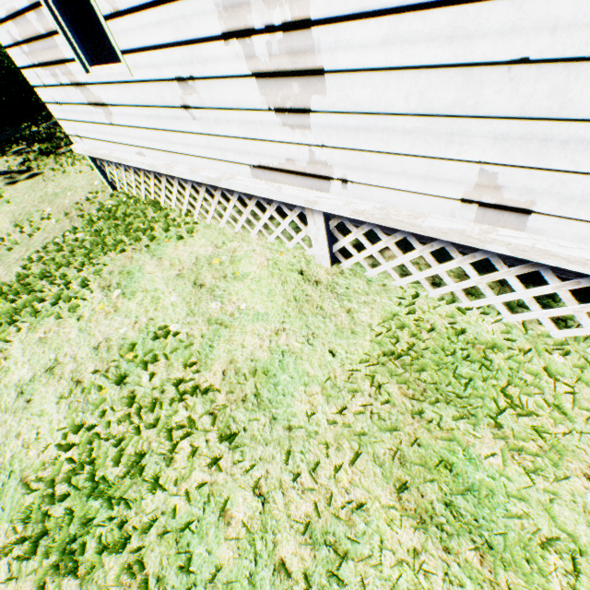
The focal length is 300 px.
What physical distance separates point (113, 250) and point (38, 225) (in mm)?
2580

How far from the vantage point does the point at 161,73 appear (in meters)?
2.68

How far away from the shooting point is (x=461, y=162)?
1719 mm

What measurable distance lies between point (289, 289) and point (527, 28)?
239 centimetres

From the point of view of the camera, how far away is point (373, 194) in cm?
223

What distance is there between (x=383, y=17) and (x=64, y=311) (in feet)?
13.6

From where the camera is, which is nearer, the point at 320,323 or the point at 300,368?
the point at 300,368

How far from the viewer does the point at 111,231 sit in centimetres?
454

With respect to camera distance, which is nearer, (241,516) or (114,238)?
(241,516)

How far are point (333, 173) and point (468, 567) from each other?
254cm

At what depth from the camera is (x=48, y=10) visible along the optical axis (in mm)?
3006

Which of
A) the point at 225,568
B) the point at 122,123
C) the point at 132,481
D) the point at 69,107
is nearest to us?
the point at 225,568

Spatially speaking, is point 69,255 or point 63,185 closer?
point 69,255

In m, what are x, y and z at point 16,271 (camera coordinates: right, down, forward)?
(-4.00, -0.34, 4.23)

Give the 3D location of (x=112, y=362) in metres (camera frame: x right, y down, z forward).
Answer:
(-1.84, 0.68, 2.96)

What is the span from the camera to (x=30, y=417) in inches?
106

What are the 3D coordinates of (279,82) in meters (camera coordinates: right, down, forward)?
(-0.11, -1.48, 2.05)

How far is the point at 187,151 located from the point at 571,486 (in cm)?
419

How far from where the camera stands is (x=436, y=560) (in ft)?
5.16

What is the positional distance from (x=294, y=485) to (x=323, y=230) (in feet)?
6.93

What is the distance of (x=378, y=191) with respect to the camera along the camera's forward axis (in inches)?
86.0

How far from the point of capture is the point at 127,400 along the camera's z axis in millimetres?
2645

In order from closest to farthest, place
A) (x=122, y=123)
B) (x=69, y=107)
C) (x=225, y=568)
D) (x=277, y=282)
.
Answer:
1. (x=225, y=568)
2. (x=277, y=282)
3. (x=122, y=123)
4. (x=69, y=107)
